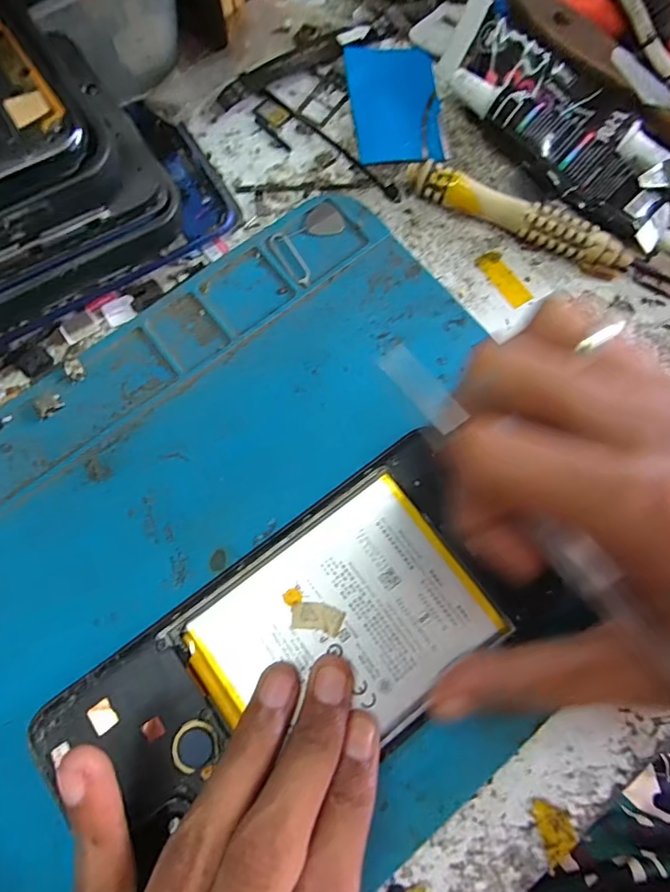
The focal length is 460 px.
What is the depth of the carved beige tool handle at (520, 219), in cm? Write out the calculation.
Edge pixels: (409, 164), (630, 265)
Real span ≈ 9.7 cm
Apparent span = √((630 − 409)² + (265 − 164)²) = 243 px
Depth = focal length × real span / apparent span = 460 × 9.7 / 243 = 18.4 cm
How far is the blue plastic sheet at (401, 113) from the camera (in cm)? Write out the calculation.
Edge pixels: (394, 48), (394, 163)
Real span ≈ 5.1 cm
Apparent span = 163 − 48 = 115 px
Depth = focal length × real span / apparent span = 460 × 5.1 / 115 = 20.4 cm
